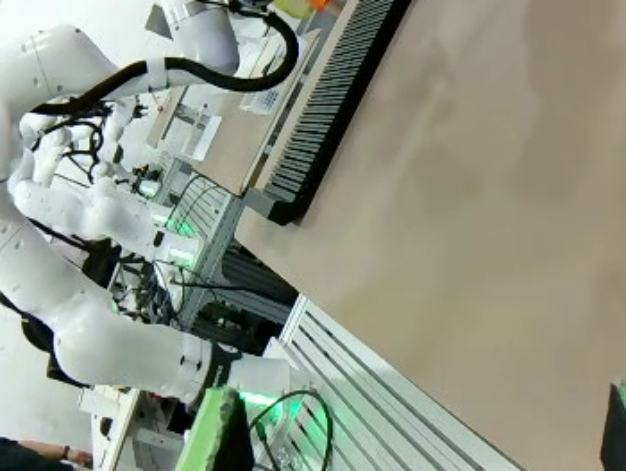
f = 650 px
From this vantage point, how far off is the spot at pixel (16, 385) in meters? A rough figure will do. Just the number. 4.69
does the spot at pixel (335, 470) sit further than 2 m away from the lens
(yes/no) no
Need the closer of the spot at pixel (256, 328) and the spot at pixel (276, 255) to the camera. spot at pixel (276, 255)
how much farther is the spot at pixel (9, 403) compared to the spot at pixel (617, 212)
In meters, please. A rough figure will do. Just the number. 4.01
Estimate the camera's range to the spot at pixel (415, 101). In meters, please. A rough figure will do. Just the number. 0.74
